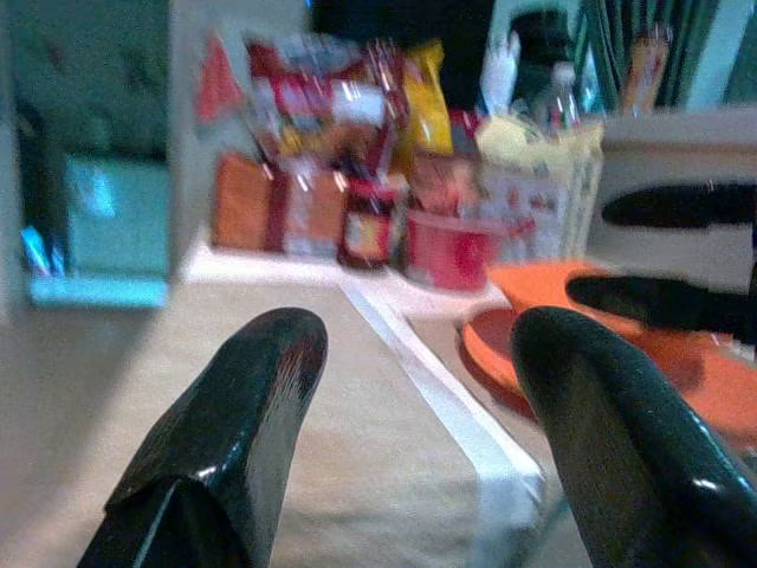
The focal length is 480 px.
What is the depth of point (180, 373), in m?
0.29
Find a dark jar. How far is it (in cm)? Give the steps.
Pixel: (367, 231)
Edge pixels: (361, 269), (374, 183)
Size in the image = √((374 − 361)² + (269 − 183)²) = 87 px
True size ≈ 10.5 cm
Depth = focal length × true size ÷ size in the image = 480 × 10.5 ÷ 87 = 57.9 cm
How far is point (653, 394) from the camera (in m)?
0.07
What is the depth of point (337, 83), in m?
0.56
